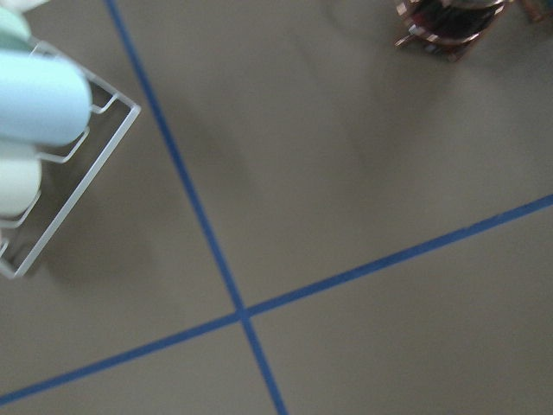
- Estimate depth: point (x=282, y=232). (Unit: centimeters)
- Approx. 39.7 cm.
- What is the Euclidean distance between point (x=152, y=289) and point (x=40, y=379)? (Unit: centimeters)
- Approx. 15.3 cm.
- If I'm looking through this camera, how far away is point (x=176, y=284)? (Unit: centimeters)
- Approx. 40.5 cm.
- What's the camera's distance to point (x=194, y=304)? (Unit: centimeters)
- Approx. 40.2 cm.
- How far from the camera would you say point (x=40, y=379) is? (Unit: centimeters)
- Approx. 41.5 cm.
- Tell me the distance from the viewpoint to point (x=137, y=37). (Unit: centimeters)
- Approx. 42.0 cm.
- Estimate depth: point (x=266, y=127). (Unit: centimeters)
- Approx. 40.3 cm.
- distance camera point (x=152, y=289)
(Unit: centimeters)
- Approx. 40.7 cm.
